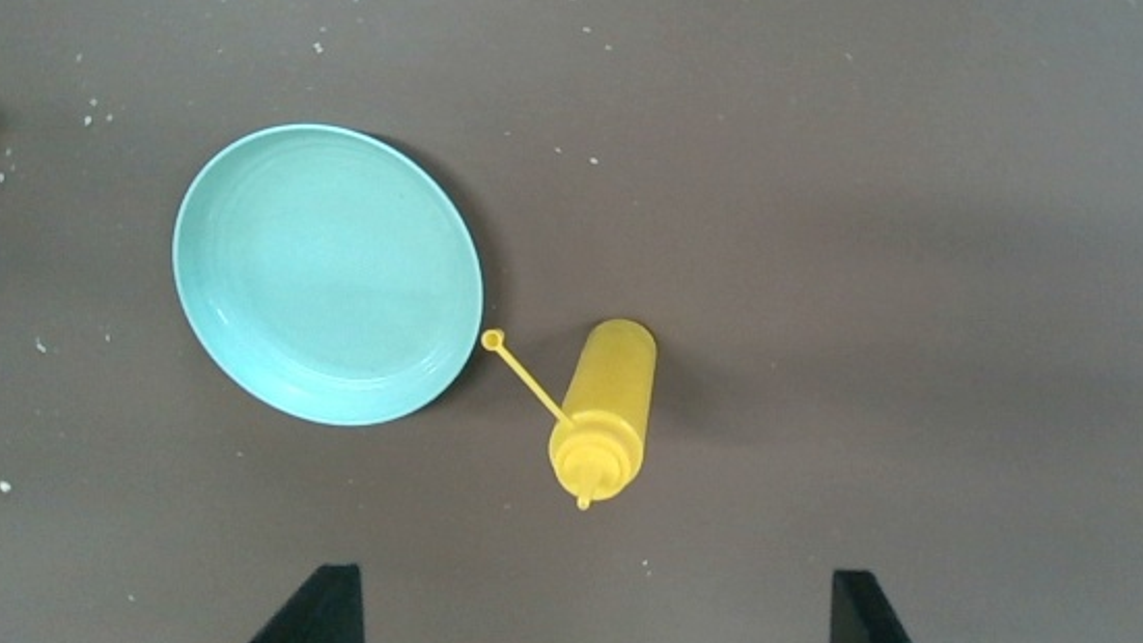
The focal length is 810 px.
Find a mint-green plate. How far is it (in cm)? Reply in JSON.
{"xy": [328, 276], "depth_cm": 52.7}
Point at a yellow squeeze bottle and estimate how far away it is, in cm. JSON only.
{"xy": [596, 446], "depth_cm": 38.8}
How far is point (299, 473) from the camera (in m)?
0.582
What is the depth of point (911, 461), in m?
0.549
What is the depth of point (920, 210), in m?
0.495
